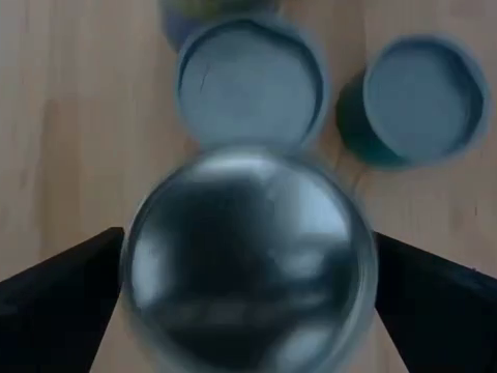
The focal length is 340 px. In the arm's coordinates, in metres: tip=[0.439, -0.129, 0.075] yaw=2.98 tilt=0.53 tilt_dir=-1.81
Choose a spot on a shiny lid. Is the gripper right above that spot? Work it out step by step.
Shiny lid: pixel (247, 254)
Where the gripper would land: (249, 248)
Offset right in the image ≈ -0.004 m
Offset up in the image ≈ -0.002 m
Image right, in the arm's axes = (cos(yaw), sin(yaw)) = (cos(2.98), sin(2.98)) = (-0.987, 0.161)
Image up, in the arm's axes = (-sin(yaw), cos(yaw)) = (-0.161, -0.987)
Move = offset right × image right + offset up × image up = -0.004 × (-0.987, 0.161) + (-0.002) × (-0.161, -0.987) = (0.004, 0.001) m
Goal = tip + move = (0.439, -0.129) + (0.004, 0.001) = (0.443, -0.128) m
Length of the move = √(0.004² + 0.001²) = 0.004 m
Lined up (within 0.02 m)? 0.004 < 0.02, so yes
